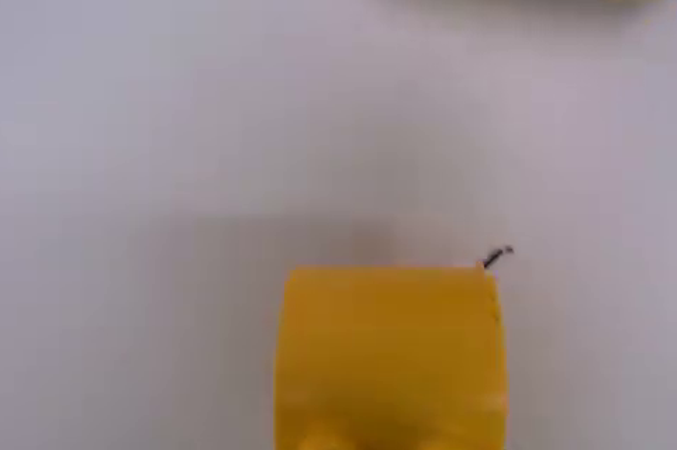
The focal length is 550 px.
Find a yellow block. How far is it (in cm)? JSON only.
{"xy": [391, 366], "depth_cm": 7.3}
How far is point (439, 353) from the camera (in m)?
0.074
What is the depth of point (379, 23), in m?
0.095
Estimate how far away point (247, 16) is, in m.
0.095
